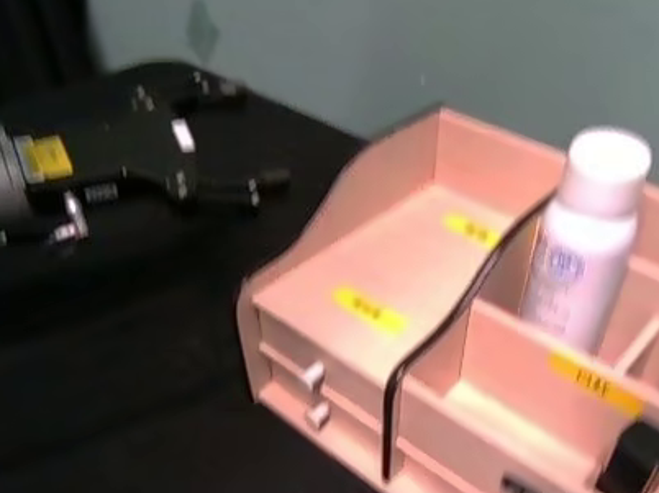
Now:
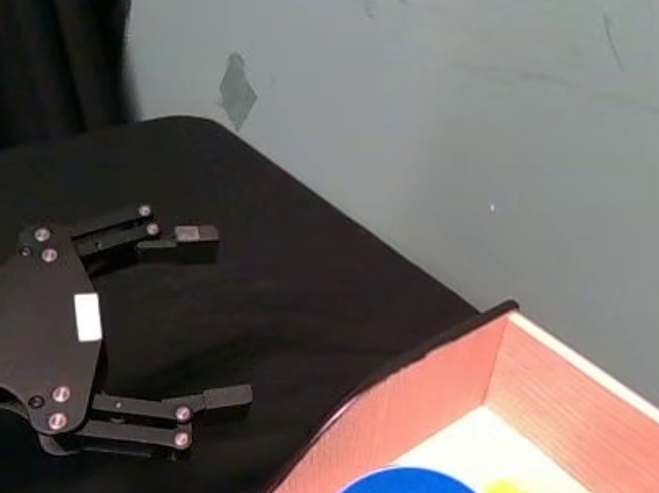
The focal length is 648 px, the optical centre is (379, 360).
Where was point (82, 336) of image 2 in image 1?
[186, 148]
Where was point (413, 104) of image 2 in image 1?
[352, 11]
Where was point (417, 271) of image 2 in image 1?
hidden
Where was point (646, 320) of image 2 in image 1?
[539, 137]
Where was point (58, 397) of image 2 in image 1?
[179, 178]
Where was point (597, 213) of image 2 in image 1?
[495, 66]
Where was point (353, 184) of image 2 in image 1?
[312, 88]
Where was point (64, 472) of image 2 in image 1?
[154, 290]
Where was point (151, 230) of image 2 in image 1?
[205, 89]
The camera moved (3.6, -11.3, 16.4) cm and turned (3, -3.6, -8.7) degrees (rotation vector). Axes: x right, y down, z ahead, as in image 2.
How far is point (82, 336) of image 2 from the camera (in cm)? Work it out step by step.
Match in image 1: (186, 148)
Lens distortion: small
Without the rotation = (186, 148) rotated by (-3, 3.6, 8.7) degrees = (263, 165)
Shift in x = 263 − 82 = 181 px
Pixels from centre = 263 − 379 = -116 px
Depth = (focal length × move right − pixels from centre × move ahead) ÷ shift = (648 × 3.6 − (-116) × 16.4) ÷ 181 = (2332.8 − (-1902.4)) ÷ 181 = 4235.2 ÷ 181 = 23.4 cm
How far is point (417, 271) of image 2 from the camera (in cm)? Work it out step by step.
Match in image 1: hidden, so can't triangulate
Depth by eye ≈ 52.2 cm
